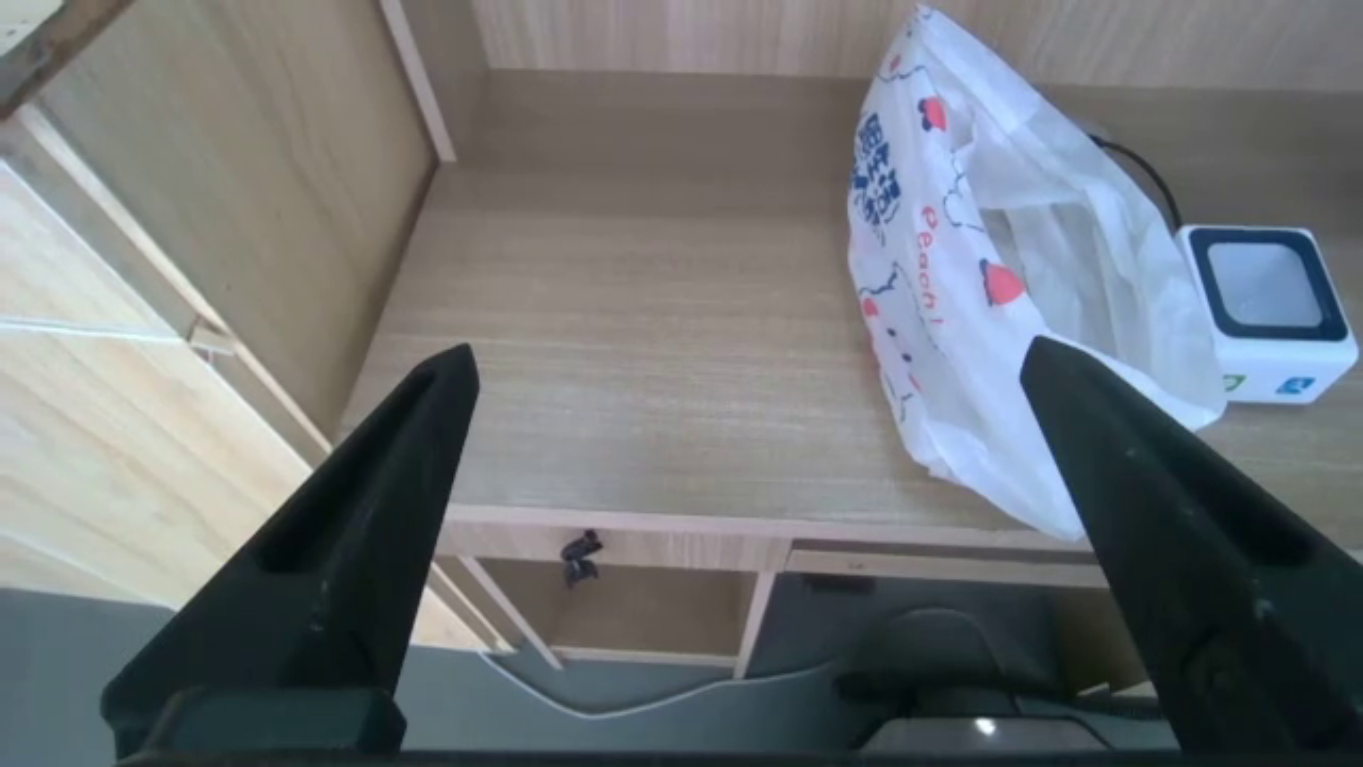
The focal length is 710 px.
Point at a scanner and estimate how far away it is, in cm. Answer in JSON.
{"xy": [1268, 299], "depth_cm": 42.3}
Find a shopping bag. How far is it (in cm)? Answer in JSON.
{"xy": [1002, 278], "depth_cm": 34.6}
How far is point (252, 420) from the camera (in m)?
0.416
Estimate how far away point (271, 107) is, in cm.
38.2
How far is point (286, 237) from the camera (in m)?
0.407
